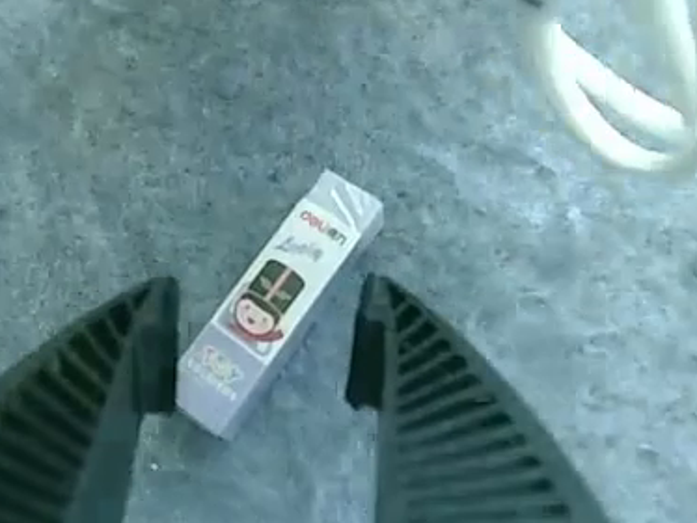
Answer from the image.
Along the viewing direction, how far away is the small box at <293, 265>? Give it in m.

0.178 m, roughly.

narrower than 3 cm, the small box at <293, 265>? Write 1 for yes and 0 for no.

1

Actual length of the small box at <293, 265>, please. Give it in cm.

I make the small box at <293, 265> about 6.0 cm.

